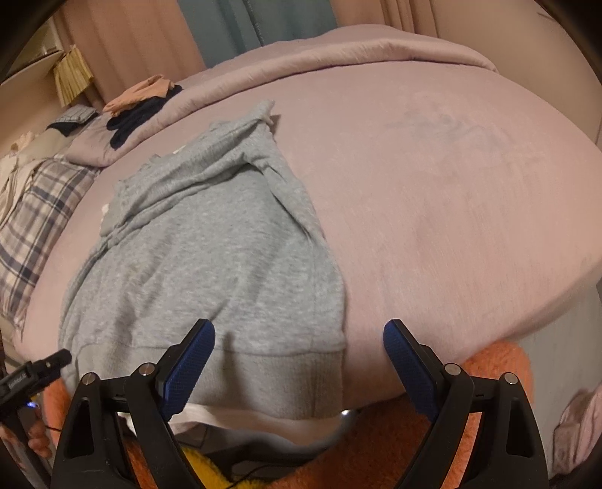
far object the point at [195, 276] vs the point at [352, 94]:
The point at [352, 94]
d_depth(the point at [196, 205], the point at [133, 342]):
3.6in
measured distance the point at [196, 205] to the point at [133, 342]:
5.9in
distance between the point at [352, 94] and the point at [222, 381]:
17.0in
3D distance between the point at [275, 169] and the point at [426, 318]:
6.6in
the point at [275, 169] distance from viewpoint:
7.7in
the point at [426, 318] range from camera:
4.4in
the point at [222, 381] depth (from camera):
4.4in
